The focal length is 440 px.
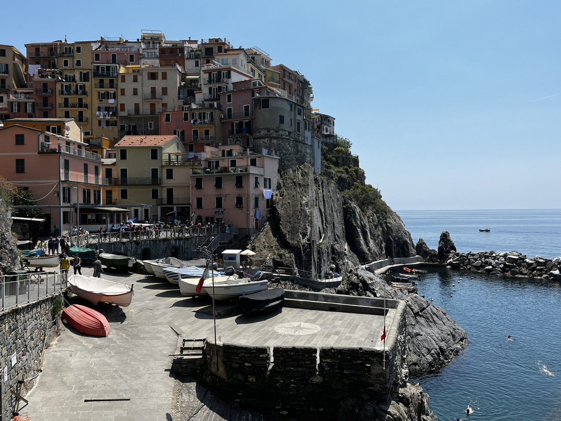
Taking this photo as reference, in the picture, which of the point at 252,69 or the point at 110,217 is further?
the point at 252,69

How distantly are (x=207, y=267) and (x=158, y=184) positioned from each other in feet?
123

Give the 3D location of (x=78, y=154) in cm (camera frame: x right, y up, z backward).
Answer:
(-2005, 552, -4328)

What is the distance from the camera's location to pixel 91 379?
13404mm

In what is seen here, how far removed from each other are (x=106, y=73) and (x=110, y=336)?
6644 cm

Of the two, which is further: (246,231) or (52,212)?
(246,231)

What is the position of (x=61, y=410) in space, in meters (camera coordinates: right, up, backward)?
(-6.02, -5.50, -12.00)

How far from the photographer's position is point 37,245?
30.8m

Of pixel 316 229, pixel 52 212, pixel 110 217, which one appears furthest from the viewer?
pixel 316 229

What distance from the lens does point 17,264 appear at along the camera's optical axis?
2057 centimetres

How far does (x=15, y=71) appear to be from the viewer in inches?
3109

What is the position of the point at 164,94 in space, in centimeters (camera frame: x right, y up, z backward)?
(-1880, 1883, -7117)

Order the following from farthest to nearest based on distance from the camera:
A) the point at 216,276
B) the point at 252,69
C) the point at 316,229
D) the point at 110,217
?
1. the point at 252,69
2. the point at 316,229
3. the point at 110,217
4. the point at 216,276

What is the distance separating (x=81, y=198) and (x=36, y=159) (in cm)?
557

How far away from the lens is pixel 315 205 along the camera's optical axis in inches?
2318

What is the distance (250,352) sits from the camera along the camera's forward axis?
13.0m

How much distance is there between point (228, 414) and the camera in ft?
41.7

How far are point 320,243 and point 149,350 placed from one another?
43.5 metres

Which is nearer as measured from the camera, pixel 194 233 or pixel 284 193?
pixel 194 233

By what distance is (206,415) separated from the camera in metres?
12.5

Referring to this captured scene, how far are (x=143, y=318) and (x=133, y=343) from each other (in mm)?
2626

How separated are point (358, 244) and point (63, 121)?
49.0 metres

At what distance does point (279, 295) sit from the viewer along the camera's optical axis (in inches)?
714
